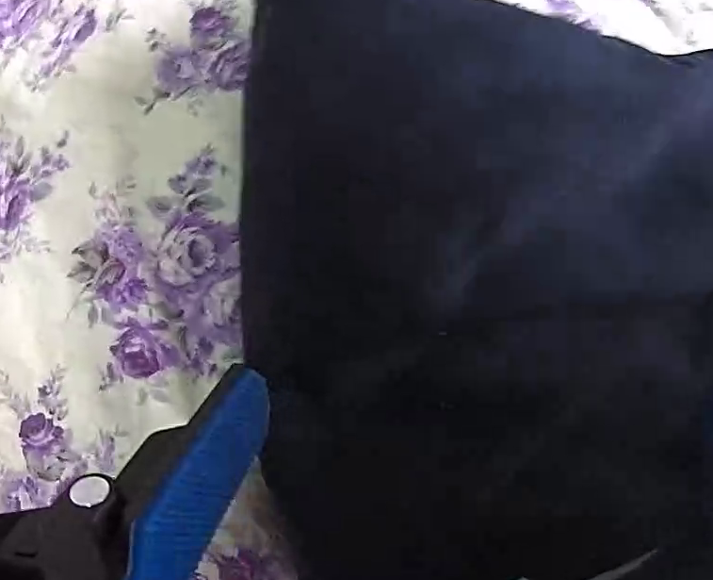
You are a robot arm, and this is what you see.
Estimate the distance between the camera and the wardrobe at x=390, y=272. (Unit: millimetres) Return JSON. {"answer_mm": null}
Point to the purple floral bedspread. Return JSON. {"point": [22, 68]}
What's the z-distance of point x=556, y=480 from the camera, in millimetres? Return JSON. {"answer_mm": 144}
Work out how far point x=521, y=506 is from the camera's viewpoint. (Unit: millimetres) Return JSON. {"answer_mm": 141}
